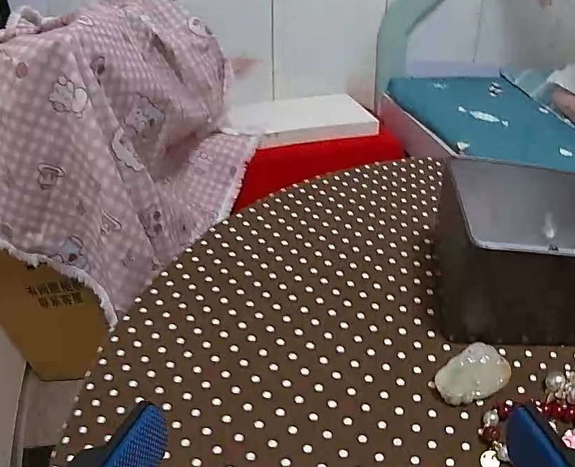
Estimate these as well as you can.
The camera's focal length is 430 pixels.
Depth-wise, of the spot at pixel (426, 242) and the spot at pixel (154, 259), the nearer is the spot at pixel (426, 242).
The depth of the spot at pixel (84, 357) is 96.8 cm.
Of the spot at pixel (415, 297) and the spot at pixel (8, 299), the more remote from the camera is the spot at pixel (8, 299).
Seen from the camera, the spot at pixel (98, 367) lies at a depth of 21.7 cm.
